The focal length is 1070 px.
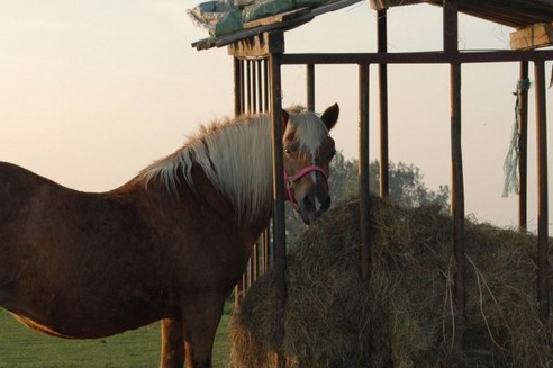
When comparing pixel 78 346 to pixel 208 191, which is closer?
pixel 208 191

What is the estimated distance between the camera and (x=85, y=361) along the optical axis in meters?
12.1

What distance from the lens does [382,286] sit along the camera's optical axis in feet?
24.7

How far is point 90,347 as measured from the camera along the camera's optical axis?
13.7 metres

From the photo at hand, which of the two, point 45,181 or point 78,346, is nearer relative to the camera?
point 45,181

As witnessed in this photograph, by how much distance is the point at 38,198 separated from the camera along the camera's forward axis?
23.2 ft

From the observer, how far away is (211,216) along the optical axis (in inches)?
300

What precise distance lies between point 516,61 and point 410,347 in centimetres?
232

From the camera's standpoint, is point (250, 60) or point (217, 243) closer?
point (217, 243)

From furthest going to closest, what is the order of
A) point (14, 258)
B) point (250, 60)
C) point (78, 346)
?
1. point (78, 346)
2. point (250, 60)
3. point (14, 258)

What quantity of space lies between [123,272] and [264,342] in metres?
1.13

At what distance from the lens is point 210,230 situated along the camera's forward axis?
7579 millimetres

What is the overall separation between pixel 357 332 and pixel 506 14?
2944 millimetres

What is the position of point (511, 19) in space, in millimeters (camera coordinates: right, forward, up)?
(1946, 8920, 1352)

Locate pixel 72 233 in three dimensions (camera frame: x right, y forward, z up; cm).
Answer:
(-136, 711, -33)

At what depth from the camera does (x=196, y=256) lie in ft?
24.4

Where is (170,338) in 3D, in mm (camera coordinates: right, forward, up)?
(-771, 7701, -1116)

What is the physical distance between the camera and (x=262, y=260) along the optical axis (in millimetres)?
9119

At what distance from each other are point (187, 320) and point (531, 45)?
151 inches

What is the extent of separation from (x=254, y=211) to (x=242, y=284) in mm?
1448

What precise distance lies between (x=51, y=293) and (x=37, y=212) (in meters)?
0.54

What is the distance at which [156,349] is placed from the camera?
13150 millimetres

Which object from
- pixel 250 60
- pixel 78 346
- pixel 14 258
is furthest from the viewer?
pixel 78 346
